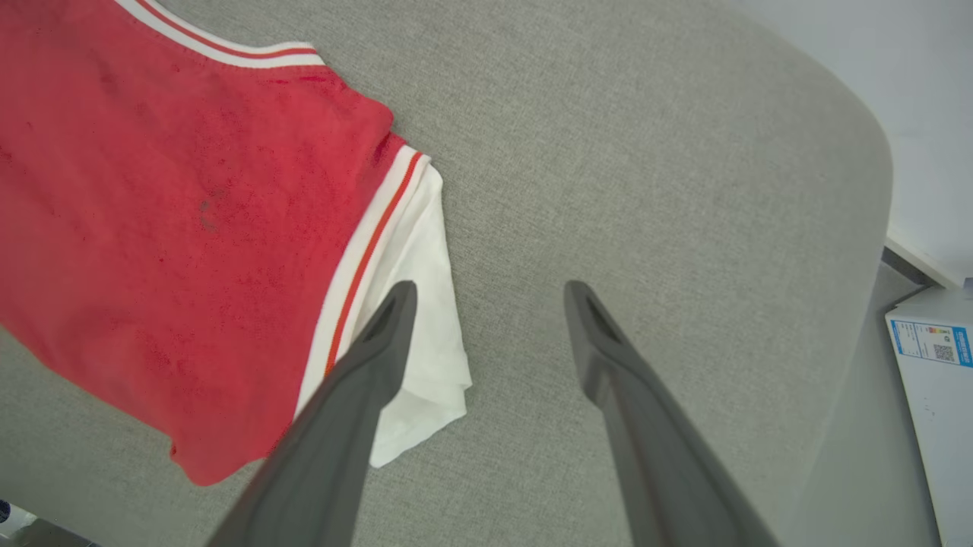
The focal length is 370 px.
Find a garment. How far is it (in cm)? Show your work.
Position in the image: (221, 210)
Edges: (234, 44), (234, 470)
Size in pixels = 470 - 44 = 426 px
True size ≈ 23.2 cm
Distance from the camera = focal length * true size / size in pixels = 370 * 23.2 / 426 = 20.2 cm
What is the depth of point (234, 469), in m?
0.193
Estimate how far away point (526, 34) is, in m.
0.227
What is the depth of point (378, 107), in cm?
20.2
